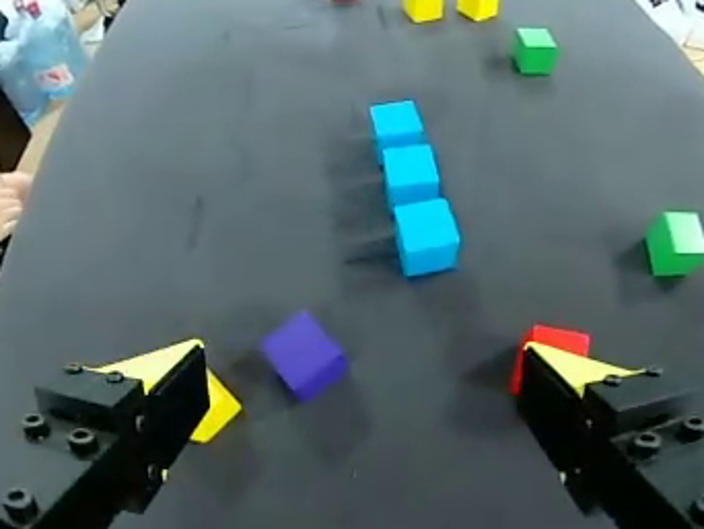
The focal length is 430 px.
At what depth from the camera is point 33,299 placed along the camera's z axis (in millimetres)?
259

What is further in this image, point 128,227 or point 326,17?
point 326,17

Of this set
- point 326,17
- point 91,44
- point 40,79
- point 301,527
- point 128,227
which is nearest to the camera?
point 301,527

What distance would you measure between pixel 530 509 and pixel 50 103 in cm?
226.5

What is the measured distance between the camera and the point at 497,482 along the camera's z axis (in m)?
0.191

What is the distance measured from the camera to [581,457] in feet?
0.237

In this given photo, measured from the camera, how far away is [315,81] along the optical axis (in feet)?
1.121

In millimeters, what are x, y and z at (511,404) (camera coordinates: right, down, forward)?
(82, 76, 210)

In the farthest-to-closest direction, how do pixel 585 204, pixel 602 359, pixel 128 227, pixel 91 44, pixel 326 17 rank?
pixel 91 44
pixel 326 17
pixel 128 227
pixel 585 204
pixel 602 359

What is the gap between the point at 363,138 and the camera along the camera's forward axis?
0.305m

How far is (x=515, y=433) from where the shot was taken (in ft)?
0.664

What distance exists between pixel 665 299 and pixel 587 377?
0.666ft

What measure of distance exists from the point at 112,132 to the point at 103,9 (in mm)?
2427

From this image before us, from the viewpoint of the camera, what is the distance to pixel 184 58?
1.243 ft

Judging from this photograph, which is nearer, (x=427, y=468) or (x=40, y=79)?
(x=427, y=468)

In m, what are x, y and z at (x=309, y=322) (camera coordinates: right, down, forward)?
(-0.021, 0.029, 0.212)

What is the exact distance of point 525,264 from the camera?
247 mm

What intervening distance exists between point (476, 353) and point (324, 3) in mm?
390

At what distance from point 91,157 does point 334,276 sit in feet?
0.816

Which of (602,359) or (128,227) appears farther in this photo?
(128,227)

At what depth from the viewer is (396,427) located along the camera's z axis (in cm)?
21.1

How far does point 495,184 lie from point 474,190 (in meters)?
0.016

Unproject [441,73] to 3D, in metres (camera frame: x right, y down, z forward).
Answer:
(0.076, -0.160, 0.335)
